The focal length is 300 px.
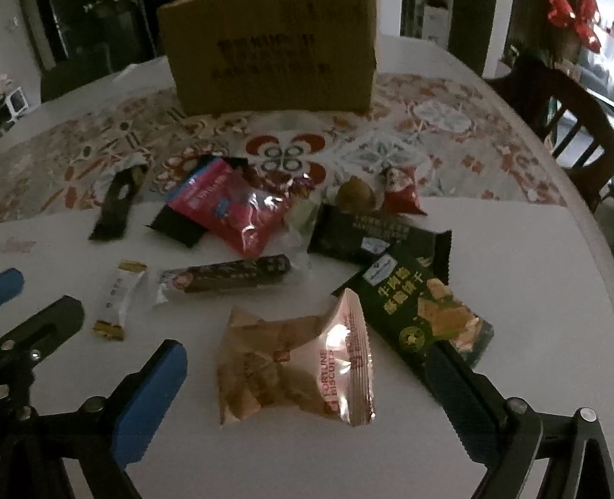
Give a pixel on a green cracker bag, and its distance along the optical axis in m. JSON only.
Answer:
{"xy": [427, 308], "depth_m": 0.148}

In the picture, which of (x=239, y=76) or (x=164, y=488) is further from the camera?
(x=239, y=76)

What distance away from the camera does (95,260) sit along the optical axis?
7.91 inches

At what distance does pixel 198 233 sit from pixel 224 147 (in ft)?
0.384

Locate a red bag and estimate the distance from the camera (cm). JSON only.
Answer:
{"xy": [235, 212], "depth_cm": 18.9}

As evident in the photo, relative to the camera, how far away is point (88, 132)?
0.363 m

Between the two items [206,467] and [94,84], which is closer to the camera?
[206,467]

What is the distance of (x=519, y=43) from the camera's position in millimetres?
1455

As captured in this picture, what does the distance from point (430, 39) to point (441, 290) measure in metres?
3.635

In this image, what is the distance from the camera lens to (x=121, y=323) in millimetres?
163

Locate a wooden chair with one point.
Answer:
[595,132]

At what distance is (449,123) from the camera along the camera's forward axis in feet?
0.962

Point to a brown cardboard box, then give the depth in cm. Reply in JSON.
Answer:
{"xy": [273, 48], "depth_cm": 24.9}

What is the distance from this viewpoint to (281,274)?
168 millimetres

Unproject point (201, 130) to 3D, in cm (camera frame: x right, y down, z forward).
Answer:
(-11.9, -13.5, 30.3)

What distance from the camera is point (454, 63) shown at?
440 millimetres

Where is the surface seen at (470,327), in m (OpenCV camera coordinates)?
(0.090, 0.043, 0.141)

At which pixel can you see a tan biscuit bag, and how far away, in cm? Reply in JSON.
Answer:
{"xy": [297, 370], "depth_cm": 11.4}

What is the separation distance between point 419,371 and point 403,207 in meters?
0.109

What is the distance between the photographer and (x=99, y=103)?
1.467ft

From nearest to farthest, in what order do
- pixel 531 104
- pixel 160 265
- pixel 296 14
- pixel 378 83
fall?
pixel 160 265, pixel 296 14, pixel 378 83, pixel 531 104

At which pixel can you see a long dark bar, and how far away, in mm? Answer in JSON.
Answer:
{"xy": [230, 279], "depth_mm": 168}
